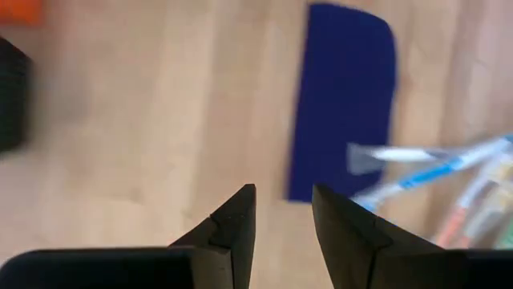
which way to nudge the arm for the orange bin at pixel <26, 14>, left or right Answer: Left.
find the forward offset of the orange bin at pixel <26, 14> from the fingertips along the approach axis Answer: 15.3 centimeters.
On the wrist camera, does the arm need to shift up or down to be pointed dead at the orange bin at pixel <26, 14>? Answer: Up.
